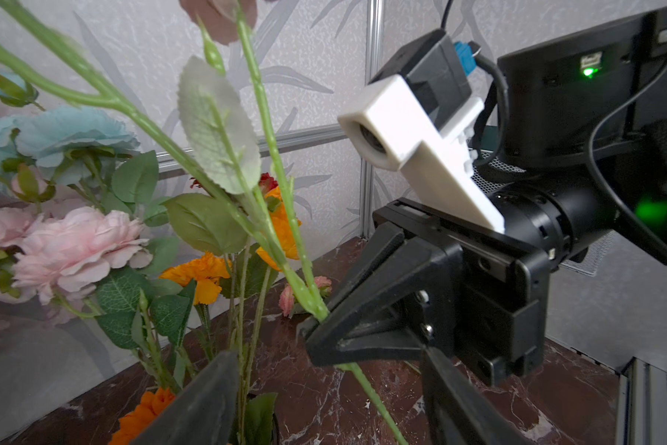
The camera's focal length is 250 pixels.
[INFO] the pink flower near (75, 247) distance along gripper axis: 3.2 inches
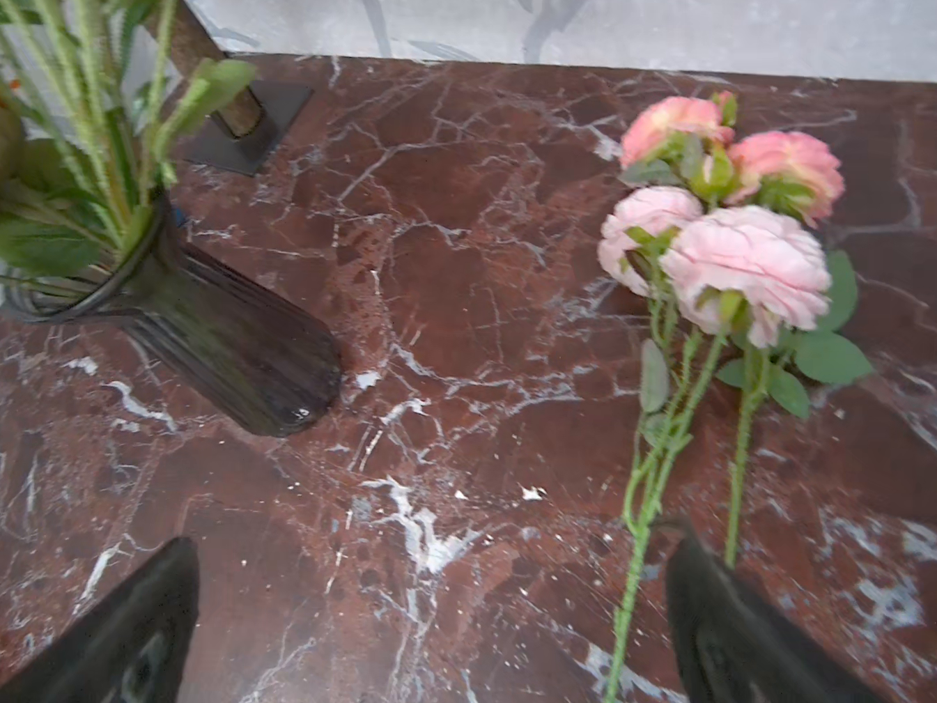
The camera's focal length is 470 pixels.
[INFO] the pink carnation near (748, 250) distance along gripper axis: 6.5 inches
